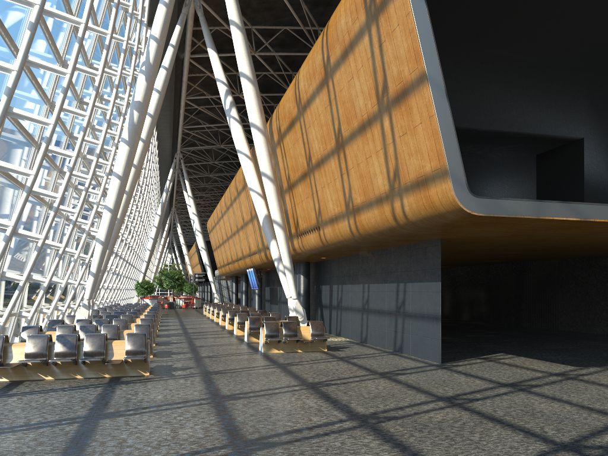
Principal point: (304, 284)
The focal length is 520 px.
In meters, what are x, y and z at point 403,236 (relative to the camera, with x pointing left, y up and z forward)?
(-2.34, 1.13, 12.30)

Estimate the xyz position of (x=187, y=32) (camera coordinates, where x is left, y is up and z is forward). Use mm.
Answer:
(5779, 12505, 25927)

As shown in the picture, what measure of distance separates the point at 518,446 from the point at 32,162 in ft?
41.4

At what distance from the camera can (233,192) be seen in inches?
1160

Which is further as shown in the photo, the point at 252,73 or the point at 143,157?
the point at 143,157

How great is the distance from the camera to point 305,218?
17173 mm

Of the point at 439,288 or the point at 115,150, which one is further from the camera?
the point at 115,150

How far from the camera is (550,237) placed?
12.4m

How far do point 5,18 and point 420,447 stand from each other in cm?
1019

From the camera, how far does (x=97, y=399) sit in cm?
853

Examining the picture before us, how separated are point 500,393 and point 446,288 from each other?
24511 mm

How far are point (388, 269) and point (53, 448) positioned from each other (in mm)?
11411

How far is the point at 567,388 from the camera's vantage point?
948 centimetres

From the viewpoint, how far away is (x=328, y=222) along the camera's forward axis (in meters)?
15.1

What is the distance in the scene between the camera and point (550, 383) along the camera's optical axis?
395 inches

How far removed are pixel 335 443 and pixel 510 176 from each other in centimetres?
1514

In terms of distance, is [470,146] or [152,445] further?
[470,146]

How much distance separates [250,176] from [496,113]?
9737 mm

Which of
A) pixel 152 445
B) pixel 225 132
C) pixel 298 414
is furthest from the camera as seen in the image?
pixel 225 132

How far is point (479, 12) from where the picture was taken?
12.4 metres

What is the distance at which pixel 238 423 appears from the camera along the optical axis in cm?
701

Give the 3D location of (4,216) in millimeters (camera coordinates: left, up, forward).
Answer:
(7025, 1604, 12276)

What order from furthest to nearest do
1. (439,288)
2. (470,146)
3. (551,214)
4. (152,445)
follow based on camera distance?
1. (470,146)
2. (439,288)
3. (551,214)
4. (152,445)
